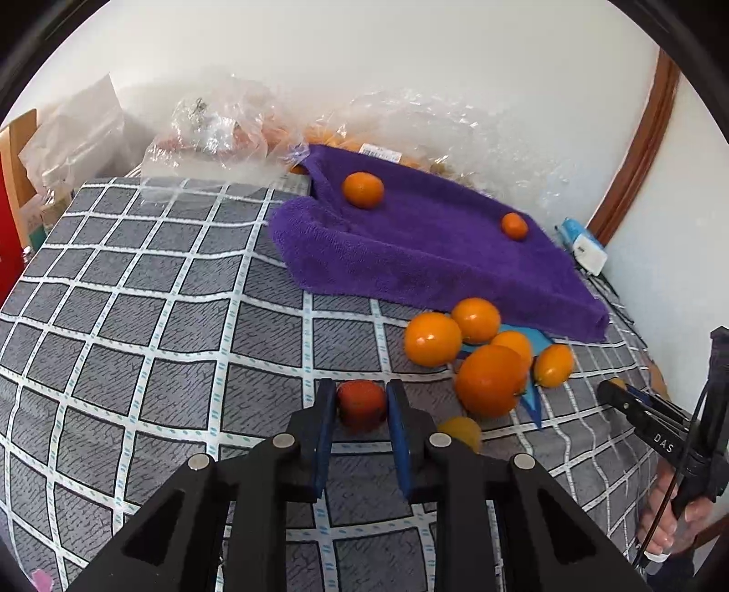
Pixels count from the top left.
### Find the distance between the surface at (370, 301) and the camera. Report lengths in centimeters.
17.9cm

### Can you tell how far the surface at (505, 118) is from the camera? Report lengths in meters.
0.375m

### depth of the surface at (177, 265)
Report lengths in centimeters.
15.1cm

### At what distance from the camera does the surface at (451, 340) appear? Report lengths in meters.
0.142m

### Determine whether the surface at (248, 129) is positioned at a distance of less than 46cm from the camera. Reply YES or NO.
YES

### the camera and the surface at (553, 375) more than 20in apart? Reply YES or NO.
NO

